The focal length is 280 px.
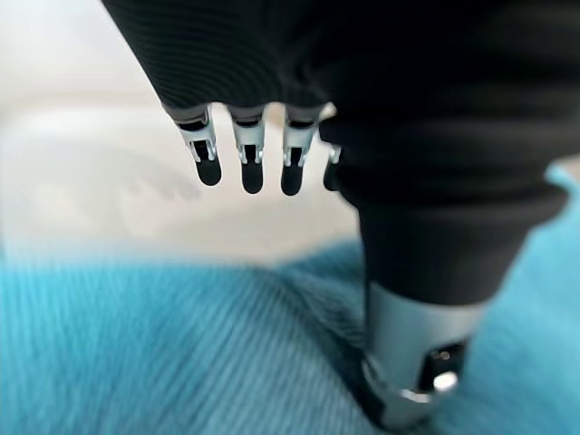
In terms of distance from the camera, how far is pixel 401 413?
0.281 ft

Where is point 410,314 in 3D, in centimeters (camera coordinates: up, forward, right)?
(-1.9, 6.5, 2.6)

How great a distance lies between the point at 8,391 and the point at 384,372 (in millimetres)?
103

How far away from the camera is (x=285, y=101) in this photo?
0.090 metres

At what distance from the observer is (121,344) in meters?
0.100

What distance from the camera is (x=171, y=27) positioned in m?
0.060

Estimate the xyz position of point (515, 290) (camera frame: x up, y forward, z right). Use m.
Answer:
(-0.023, 0.114, 0.088)

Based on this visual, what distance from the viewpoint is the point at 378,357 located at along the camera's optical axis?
0.088 m

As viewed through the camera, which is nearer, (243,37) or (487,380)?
(243,37)

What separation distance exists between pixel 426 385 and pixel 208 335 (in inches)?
2.96

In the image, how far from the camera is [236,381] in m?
0.095

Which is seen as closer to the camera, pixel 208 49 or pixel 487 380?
pixel 208 49

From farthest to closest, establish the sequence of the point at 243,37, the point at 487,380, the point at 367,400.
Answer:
the point at 487,380 → the point at 367,400 → the point at 243,37

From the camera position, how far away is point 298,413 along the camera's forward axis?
82mm

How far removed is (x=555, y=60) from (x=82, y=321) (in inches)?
5.21

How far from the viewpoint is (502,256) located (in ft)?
0.183

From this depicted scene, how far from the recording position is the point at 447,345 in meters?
0.082

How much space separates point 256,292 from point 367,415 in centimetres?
5.1

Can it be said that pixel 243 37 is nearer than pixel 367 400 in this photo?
Yes

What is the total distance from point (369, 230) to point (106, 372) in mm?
92

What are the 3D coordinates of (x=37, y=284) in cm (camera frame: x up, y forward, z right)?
(-1.4, 8.1, -7.3)

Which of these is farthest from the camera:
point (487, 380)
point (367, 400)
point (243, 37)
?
point (487, 380)

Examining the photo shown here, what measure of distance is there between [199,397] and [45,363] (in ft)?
0.143
